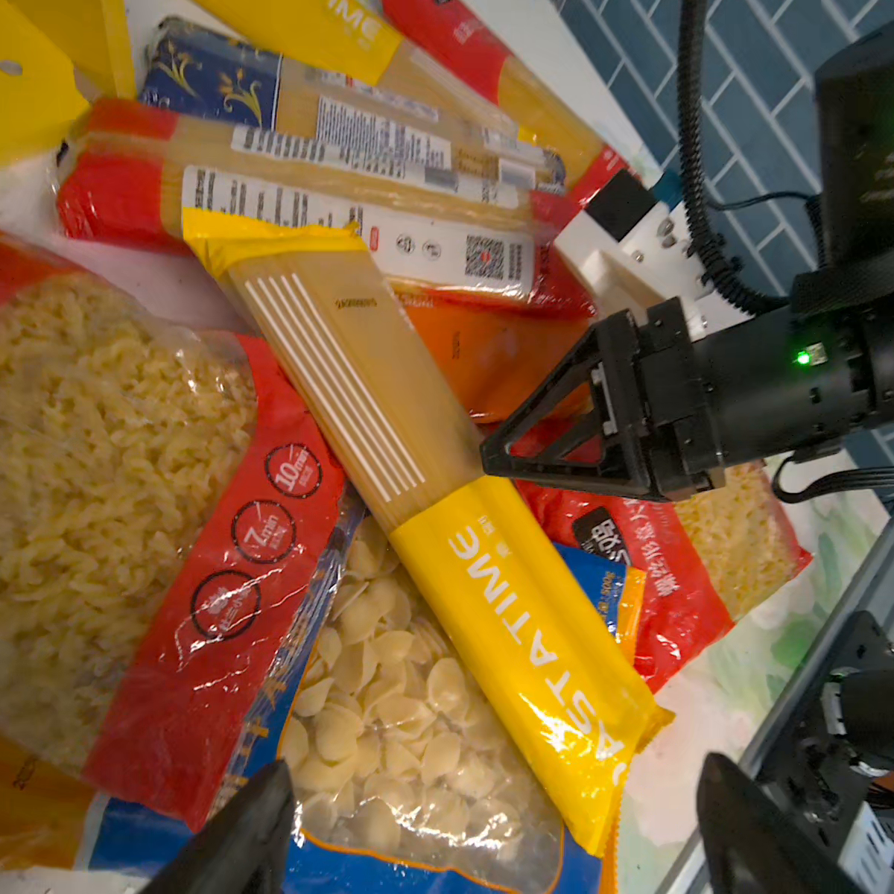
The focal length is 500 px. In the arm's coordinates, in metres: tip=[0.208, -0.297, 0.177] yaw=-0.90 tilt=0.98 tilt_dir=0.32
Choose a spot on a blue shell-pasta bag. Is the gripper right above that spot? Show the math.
Blue shell-pasta bag: at (385, 697)
Where the gripper would land: (336, 759)
Offset right in the picture ≈ 0.018 m
Offset up in the picture ≈ 0.021 m
Picture right, in the arm's axes = (cos(yaw), sin(yaw)) = (cos(-0.90), sin(-0.90)) = (0.622, -0.783)
Picture up, in the arm's axes = (-sin(yaw), cos(yaw)) = (0.783, 0.622)
Move = offset right × picture right + offset up × picture up = 0.018 × (0.622, -0.783) + 0.021 × (0.783, 0.622) = (0.028, -0.001) m
New position = tip + move = (0.208, -0.297) + (0.028, -0.001) = (0.236, -0.298) m
Distance to move = √(0.028² + (-0.001)²) = 0.028 m
Lined up (within 0.02 m)? 0.028 ≥ 0.02, so no
